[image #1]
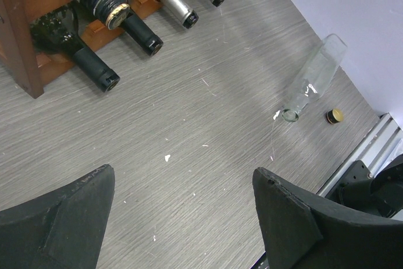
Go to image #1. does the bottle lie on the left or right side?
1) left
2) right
2)
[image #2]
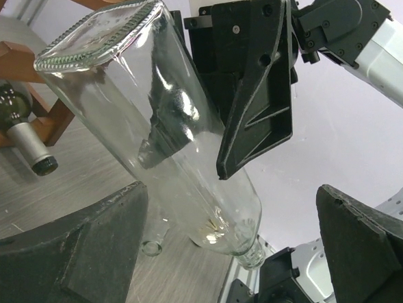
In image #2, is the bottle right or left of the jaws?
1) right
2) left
2)
